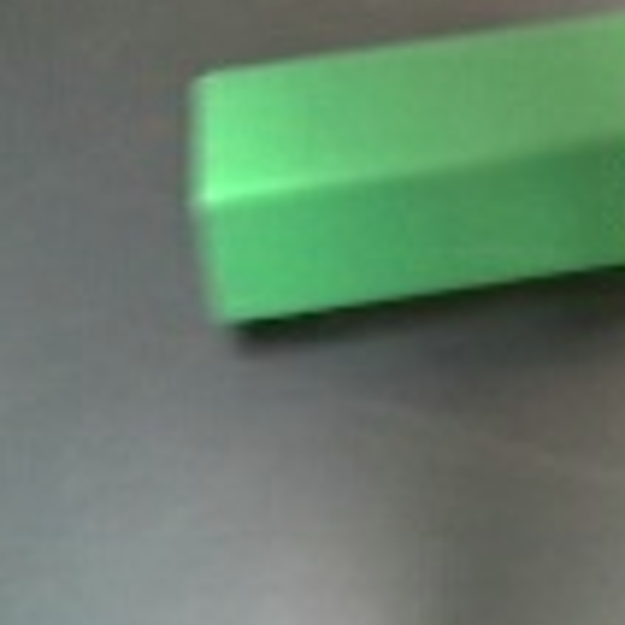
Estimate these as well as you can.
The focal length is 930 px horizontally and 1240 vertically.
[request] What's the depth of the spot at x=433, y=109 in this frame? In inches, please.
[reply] 6.6 inches
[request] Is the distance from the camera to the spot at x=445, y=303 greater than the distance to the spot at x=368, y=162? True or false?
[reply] true
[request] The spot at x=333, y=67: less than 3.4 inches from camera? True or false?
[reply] false
